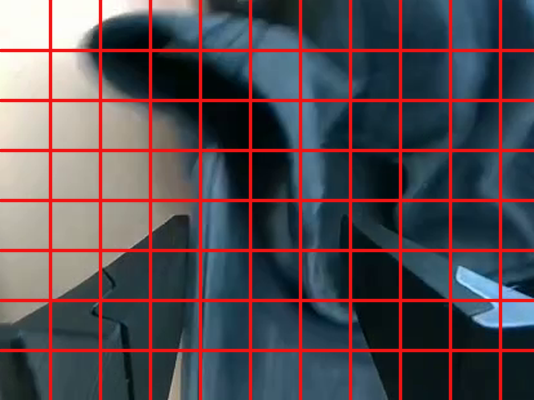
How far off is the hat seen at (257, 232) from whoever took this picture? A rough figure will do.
0.13 meters
